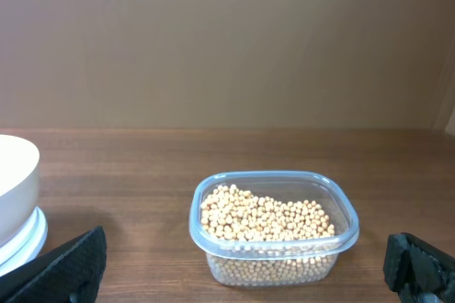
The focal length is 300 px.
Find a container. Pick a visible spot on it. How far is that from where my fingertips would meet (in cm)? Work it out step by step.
Where the fingertips would meet: pixel (249, 246), depth ≈ 9.5 cm
Container: pixel (265, 263), depth ≈ 26.5 cm
Ahead = object depth - fingertip depth = 26.5 - 9.5 = 17.0 cm
Right of the fingertips ≈ 1.3 cm
Down from the fingertips ≈ 7.7 cm
Distance = √(ahead² + right² + down²) = √(17.0² + 1.3² + 7.7²) = 18.7 cm
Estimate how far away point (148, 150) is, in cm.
53.5
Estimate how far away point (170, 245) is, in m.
0.34
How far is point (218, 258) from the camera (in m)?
0.26
